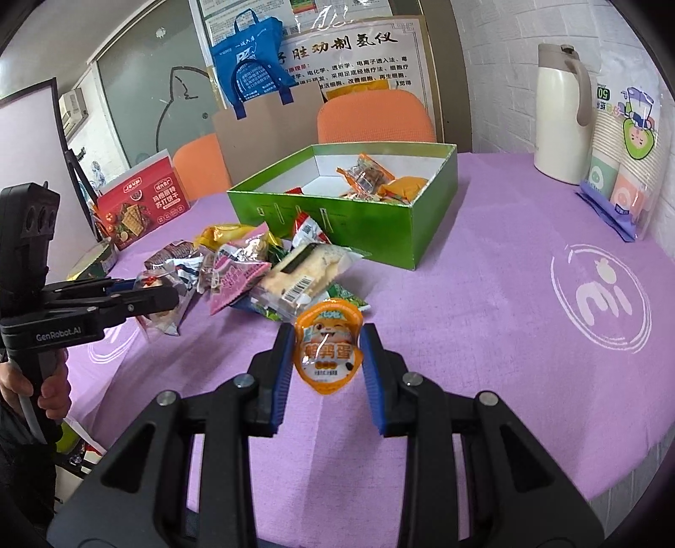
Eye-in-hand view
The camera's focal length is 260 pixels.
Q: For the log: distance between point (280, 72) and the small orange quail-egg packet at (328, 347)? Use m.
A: 0.988 m
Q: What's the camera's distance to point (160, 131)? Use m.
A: 1.104 m
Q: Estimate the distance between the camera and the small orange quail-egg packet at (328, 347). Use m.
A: 0.108 m
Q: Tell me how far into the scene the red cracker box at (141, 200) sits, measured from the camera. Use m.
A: 0.497 m
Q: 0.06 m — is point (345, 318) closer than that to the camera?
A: no
